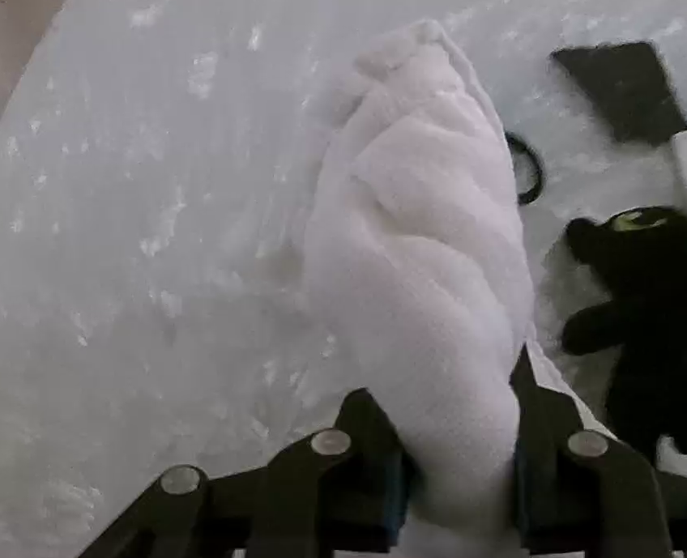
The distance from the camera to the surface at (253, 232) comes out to 252 mm.
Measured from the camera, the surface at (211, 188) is 264 mm away.
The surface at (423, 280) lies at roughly 87 mm from the camera.
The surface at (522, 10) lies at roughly 306 mm from the camera.
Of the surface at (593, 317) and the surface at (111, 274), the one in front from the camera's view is the surface at (593, 317).
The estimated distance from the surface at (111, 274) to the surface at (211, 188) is 73 mm.
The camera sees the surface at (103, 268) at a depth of 251 mm.
